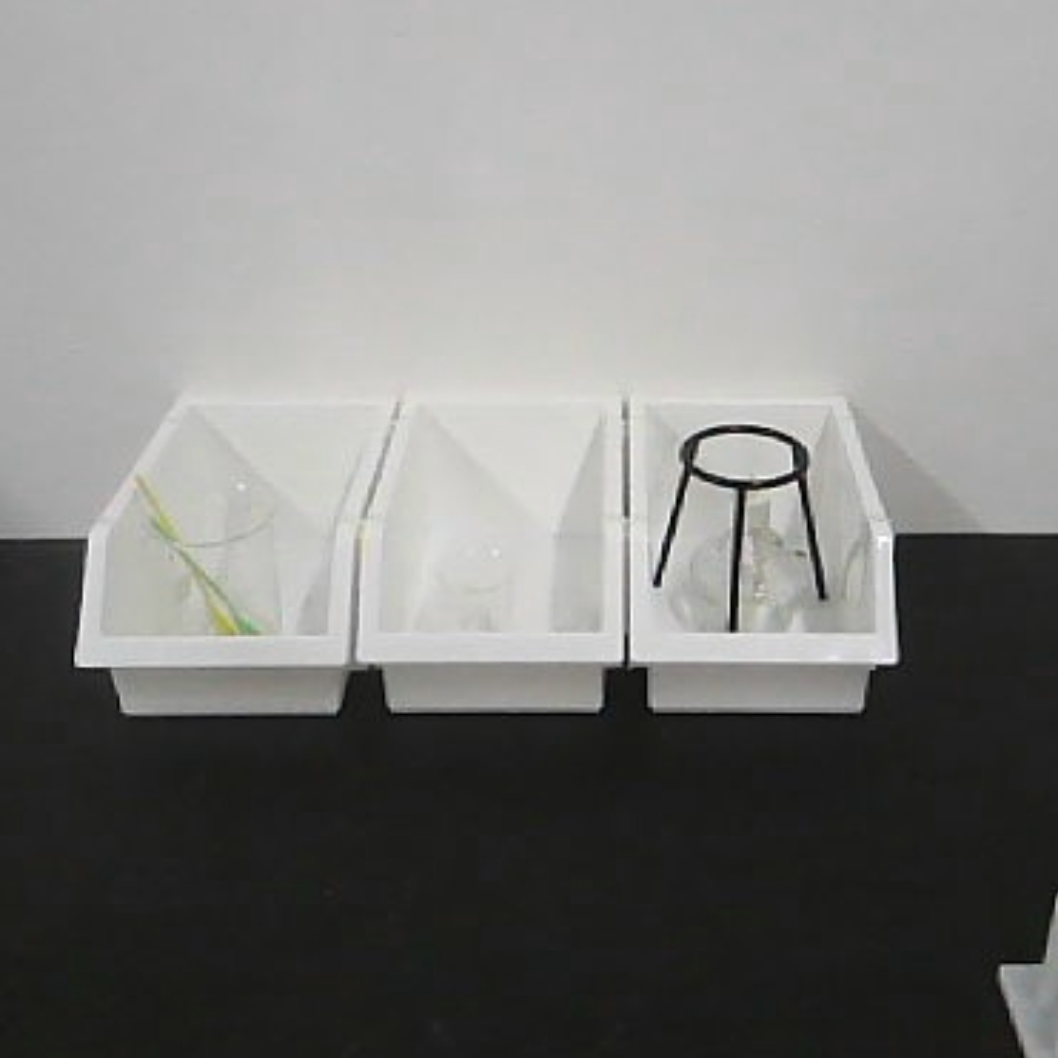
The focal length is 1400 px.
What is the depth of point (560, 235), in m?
0.94
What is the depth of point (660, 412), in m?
0.98
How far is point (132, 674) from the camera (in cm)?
82.2
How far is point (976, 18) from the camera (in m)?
0.89
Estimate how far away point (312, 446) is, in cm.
98.5
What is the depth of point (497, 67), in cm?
89.7
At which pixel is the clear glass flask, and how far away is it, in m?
(777, 594), 0.920 m
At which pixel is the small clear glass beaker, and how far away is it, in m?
(480, 566), 0.982 m
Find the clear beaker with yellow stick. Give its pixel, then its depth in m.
(218, 511), 0.993 m
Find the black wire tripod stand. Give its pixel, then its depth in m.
(797, 469), 0.987 m
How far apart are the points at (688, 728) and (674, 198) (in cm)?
34.6
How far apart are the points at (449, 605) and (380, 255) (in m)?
0.24
